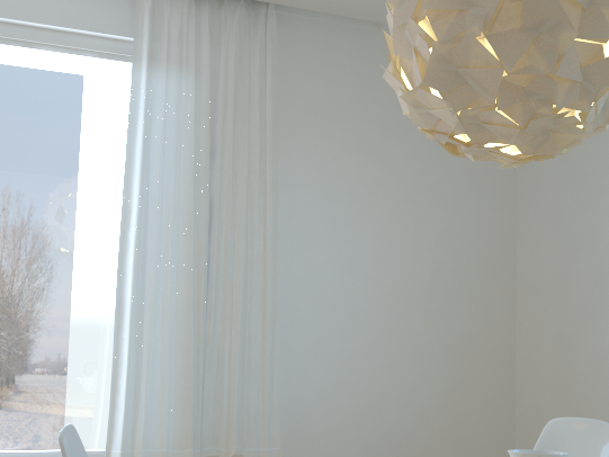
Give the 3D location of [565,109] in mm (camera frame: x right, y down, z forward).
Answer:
(603, -274, 2302)

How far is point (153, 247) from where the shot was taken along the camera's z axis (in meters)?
4.32

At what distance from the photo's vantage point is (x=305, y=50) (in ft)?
15.8

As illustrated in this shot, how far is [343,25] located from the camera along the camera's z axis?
4.93m

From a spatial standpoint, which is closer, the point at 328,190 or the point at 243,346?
the point at 243,346

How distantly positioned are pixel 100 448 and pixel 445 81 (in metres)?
2.71

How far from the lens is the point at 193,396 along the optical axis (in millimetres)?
4288

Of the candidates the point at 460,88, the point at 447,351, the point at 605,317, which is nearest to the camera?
the point at 460,88

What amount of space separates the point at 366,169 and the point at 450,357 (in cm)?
104

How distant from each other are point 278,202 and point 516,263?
138cm

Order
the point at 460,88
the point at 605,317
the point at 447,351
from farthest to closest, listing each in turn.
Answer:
1. the point at 447,351
2. the point at 605,317
3. the point at 460,88

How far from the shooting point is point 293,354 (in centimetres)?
466

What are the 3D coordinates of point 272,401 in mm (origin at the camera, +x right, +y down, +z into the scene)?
(-143, 782, 4513)

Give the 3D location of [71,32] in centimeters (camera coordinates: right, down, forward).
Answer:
(-103, -87, 440)

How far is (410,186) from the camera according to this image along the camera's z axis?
5006 millimetres

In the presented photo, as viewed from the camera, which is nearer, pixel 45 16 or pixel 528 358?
pixel 45 16

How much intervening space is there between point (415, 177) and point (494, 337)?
93 cm

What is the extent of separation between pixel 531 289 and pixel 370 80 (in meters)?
1.35

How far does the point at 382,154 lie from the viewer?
4955 mm

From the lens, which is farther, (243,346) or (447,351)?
(447,351)

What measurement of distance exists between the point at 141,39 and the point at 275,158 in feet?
2.65

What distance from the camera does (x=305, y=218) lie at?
15.6 ft

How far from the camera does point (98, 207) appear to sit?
14.5ft
